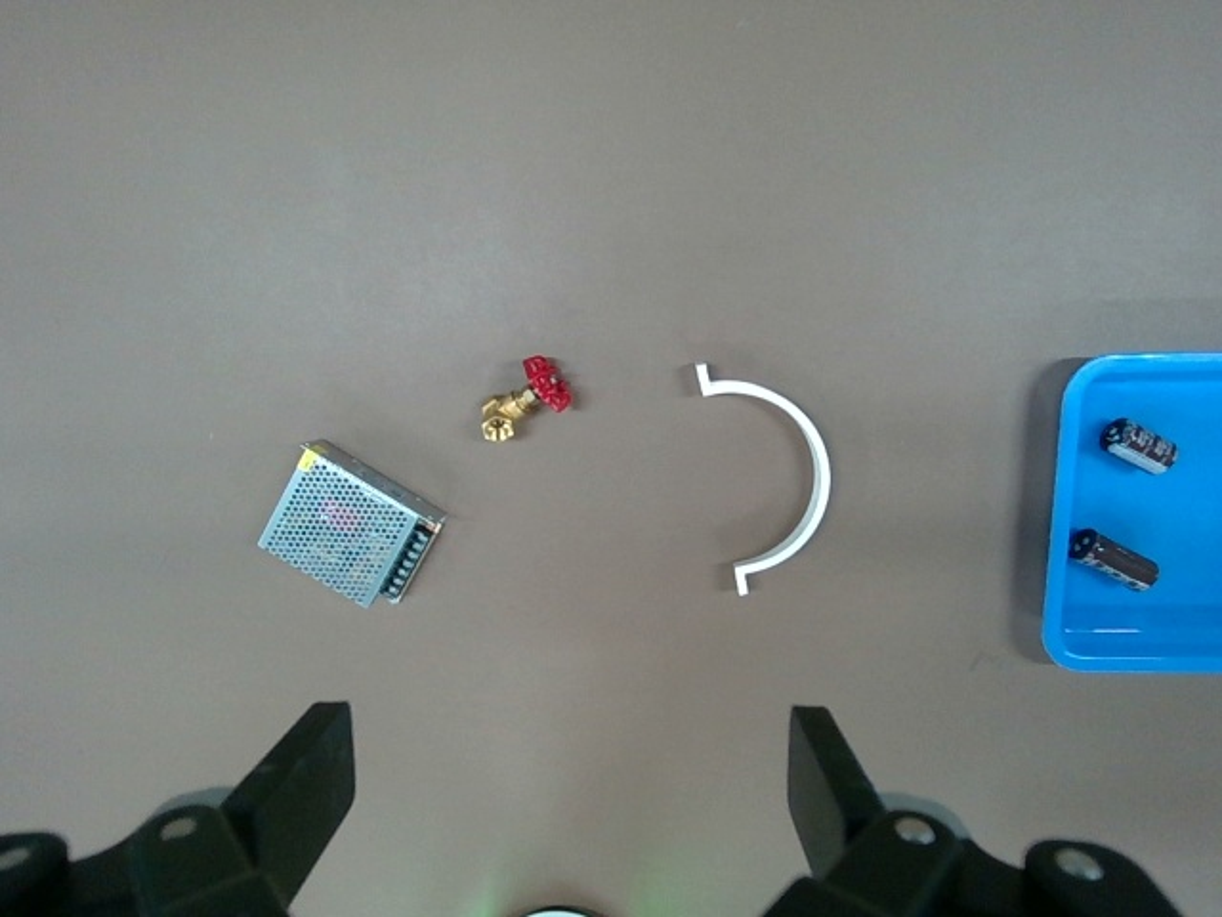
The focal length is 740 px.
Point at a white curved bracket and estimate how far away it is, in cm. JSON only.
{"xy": [728, 386], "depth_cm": 60.0}
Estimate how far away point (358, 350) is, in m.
0.632
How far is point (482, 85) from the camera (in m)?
0.588
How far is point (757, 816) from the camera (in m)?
0.694
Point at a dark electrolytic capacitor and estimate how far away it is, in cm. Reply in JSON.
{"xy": [1093, 549], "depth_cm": 60.2}
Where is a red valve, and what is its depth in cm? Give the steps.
Pixel: (545, 381)
Edges: (530, 357), (565, 409)
Apparent span = sqrt((565 - 530)^2 + (409 - 357)^2) = 63 px
Actual span ≈ 5.0 cm
Distance = focal length * actual span / apparent span = 740 * 5.0 / 63 = 58.7 cm
